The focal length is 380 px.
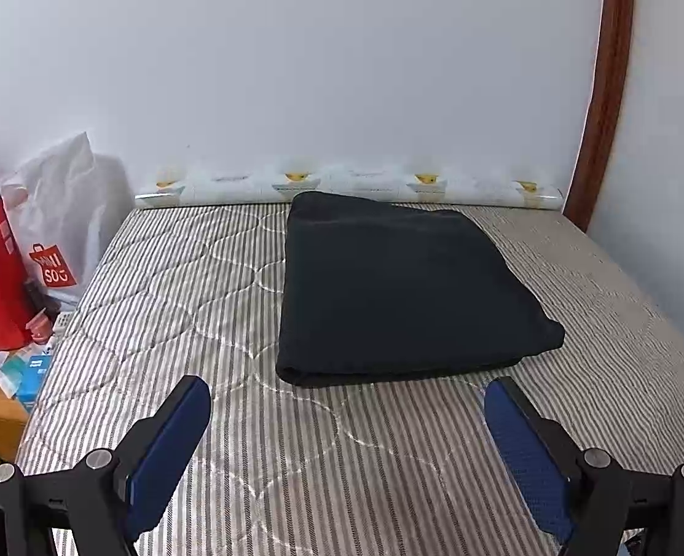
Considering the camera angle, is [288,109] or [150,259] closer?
[150,259]

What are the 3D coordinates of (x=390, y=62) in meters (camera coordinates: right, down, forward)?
(0.085, -0.384, 0.586)

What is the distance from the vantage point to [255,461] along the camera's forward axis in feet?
0.919

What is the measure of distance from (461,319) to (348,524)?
8.47 inches

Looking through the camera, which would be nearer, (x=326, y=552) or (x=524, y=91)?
(x=326, y=552)

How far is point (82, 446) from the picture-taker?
260 millimetres

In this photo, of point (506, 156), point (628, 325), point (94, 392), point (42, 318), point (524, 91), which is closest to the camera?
point (94, 392)

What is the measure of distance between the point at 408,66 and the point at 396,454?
616 millimetres

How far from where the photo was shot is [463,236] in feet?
1.498

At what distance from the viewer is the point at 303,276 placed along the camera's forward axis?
389 millimetres

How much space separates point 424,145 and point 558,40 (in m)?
0.398

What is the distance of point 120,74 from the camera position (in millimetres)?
513

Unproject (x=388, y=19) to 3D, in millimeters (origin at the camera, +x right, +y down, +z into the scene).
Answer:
(80, -451, 540)

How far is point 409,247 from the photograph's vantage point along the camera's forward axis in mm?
428

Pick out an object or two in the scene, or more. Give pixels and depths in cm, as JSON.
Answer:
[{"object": "striped quilted mattress", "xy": [207, 342], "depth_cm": 38.8}, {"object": "white plastic bag", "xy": [66, 217], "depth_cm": 52.2}, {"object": "rolled patterned cloth", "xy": [354, 182], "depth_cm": 66.4}, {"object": "dark navy garment", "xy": [402, 291], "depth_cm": 37.2}]

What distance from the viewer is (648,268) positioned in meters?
0.600

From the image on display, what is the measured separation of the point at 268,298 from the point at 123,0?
1.919 ft

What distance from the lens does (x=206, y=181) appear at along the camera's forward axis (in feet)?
2.082
